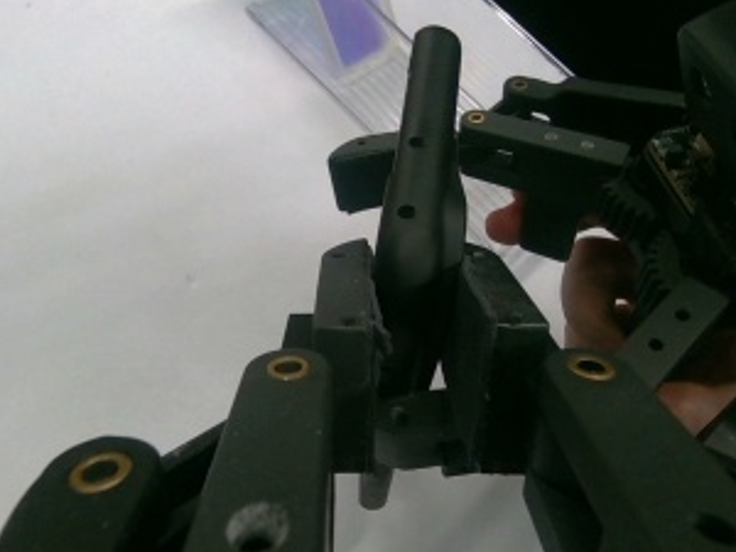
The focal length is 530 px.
**How much is the distance from pixel [300, 52] to the case @ [423, 195]?
(1) 69.7cm (2) 104.0cm (3) 31.2cm (4) 46.6cm**
(3)

**Can you estimate how far pixel [447, 234] is from pixel [57, 121]?
(1) 26.5cm (2) 14.1cm (3) 7.5cm**
(1)

**Please tell me whether the case @ [423, 195] or pixel [143, 94] is farther from the camera.
(1) pixel [143, 94] (2) the case @ [423, 195]**
(1)

**From where this photo was taken, how far away is pixel [239, 131]?
(1) 19.9cm (2) 31.9cm**
(2)

**Depth ordering question: pixel [702, 349] in front of pixel [57, 121] relative to the camera?
(1) No (2) Yes**
(2)

**What's nearer the camera in this picture, pixel [300, 52] or pixel [447, 234]?
(1) pixel [300, 52] (2) pixel [447, 234]**
(2)

**how far is pixel [239, 131] from pixel [6, 30] in real life
(1) 13.8cm (2) 21.6cm (3) 8.9cm (4) 33.6cm**
(1)

